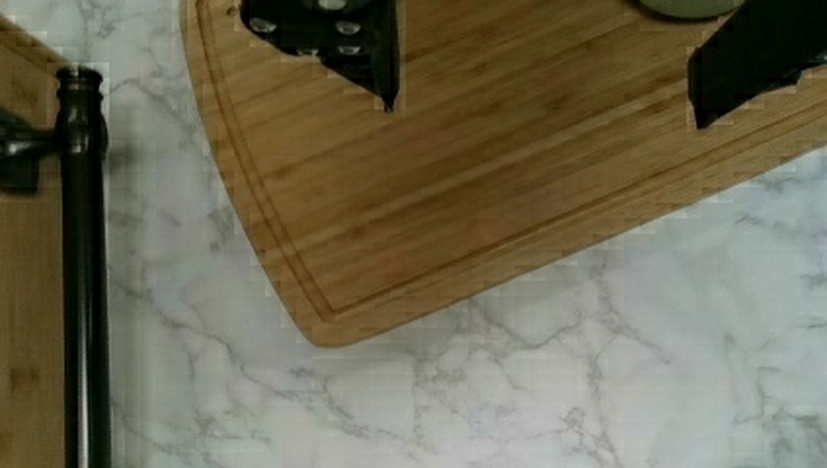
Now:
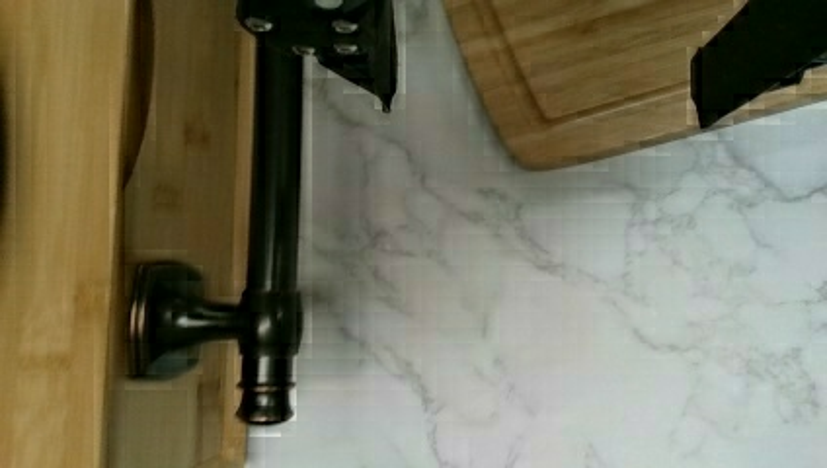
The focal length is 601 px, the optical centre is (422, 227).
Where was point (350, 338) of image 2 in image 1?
out of view
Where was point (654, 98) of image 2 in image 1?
[414, 282]
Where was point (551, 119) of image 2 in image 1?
[336, 310]
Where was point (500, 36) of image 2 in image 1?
[289, 244]
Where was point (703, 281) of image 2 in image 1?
[476, 425]
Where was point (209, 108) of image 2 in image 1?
[35, 347]
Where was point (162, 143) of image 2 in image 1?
out of view
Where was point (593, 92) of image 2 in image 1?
[367, 283]
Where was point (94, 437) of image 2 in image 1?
out of view
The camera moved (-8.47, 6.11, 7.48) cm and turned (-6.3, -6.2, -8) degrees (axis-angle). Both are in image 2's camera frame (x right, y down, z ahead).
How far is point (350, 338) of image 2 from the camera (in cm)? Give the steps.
In image 1: out of view, so can't triangulate
Estimated depth ≈ 34.3 cm
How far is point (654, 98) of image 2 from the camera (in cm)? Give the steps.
In image 1: (414, 282)
Lens distortion: small
Without the rotation = (414, 282) rotated by (6.3, 6.2, 8) degrees = (476, 219)
Parallax in x = 476 − 654 = -178 px
Pixels from centre = 476 − 422 = 54 px
Depth = (focal length × move right − pixels from centre × move ahead) ÷ parallax = (601 × (-8.47) − 54 × 7.48) ÷ (-178) = (-5090.47 − 403.92) ÷ (-178) = -5494.39 ÷ (-178) = 30.9 cm
